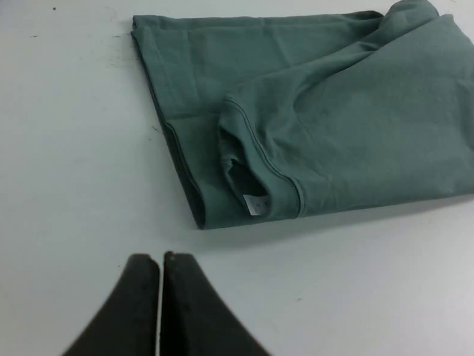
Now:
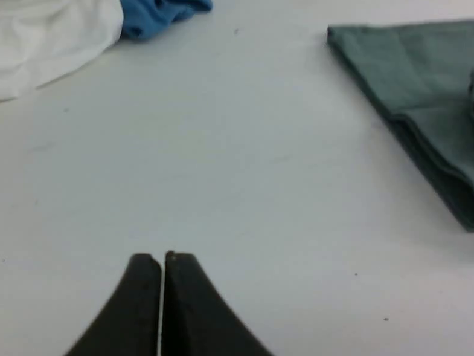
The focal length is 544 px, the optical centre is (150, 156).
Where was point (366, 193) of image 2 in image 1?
[136, 194]
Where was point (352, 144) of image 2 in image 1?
[135, 145]
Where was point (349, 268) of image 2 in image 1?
[114, 261]
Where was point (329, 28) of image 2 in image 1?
[134, 18]
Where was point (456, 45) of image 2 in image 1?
[229, 47]
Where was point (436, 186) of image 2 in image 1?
[186, 188]
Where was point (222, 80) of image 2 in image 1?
[36, 68]
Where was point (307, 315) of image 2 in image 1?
[79, 300]
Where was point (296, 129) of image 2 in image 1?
[94, 128]
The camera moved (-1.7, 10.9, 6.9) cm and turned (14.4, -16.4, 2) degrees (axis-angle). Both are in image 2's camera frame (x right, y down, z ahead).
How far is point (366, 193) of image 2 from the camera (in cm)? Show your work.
Match in image 1: (136, 194)
Lens distortion: small
With the camera's turn undone = (136, 194) rotated by (-14.4, 16.4, -2) degrees = (303, 340)
Shift in y = 340 - 193 = 147 px
Pixels from centre = 340 - 156 = 184 px
Depth = (focal length * move down - pixels from centre * move ahead) / shift = (544 * 10.9 - 184 * 6.9) / 147 = (5929.6 - 1269.6) / 147 = 4660 / 147 = 31.7 cm
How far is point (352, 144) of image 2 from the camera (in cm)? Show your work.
Match in image 1: (135, 145)
Lens distortion: small
With the camera's turn undone = (135, 145) rotated by (-14.4, 16.4, -2) degrees = (299, 285)
Shift in y = 285 - 144 = 141 px
Pixels from centre = 285 - 156 = 129 px
Depth = (focal length * move down - pixels from centre * move ahead) / shift = (544 * 10.9 - 129 * 6.9) / 141 = (5929.6 - 890.1) / 141 = 5039.5 / 141 = 35.7 cm
